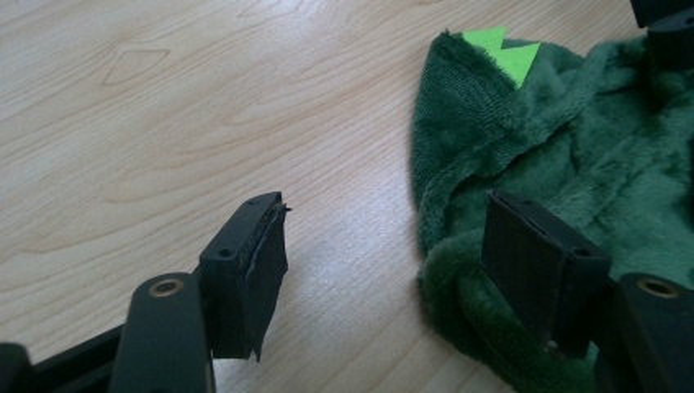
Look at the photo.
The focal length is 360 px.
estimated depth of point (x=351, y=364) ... 0.12 m.
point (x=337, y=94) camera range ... 0.16 m.
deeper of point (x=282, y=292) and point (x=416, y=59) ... Point (x=416, y=59).
